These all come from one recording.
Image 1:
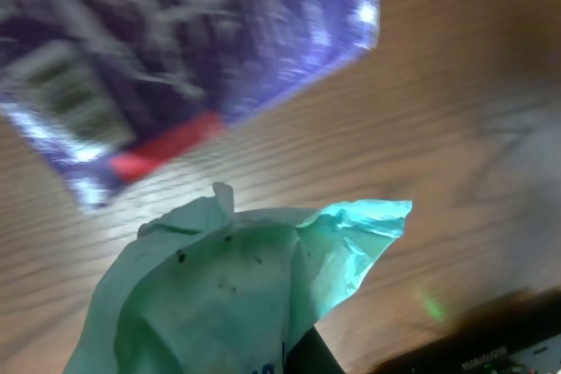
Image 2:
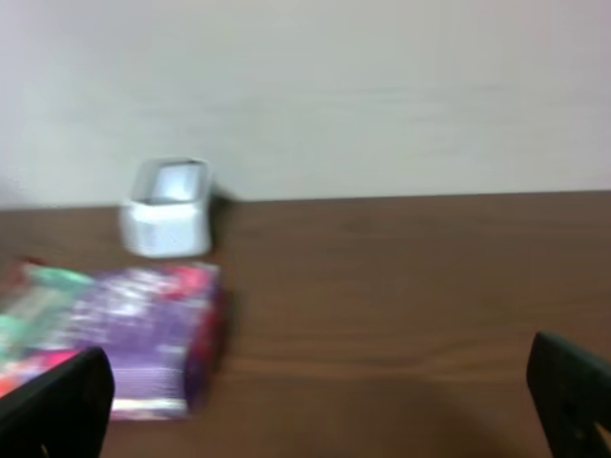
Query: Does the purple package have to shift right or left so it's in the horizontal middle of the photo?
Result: right
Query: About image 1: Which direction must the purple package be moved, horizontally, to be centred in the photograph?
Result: right
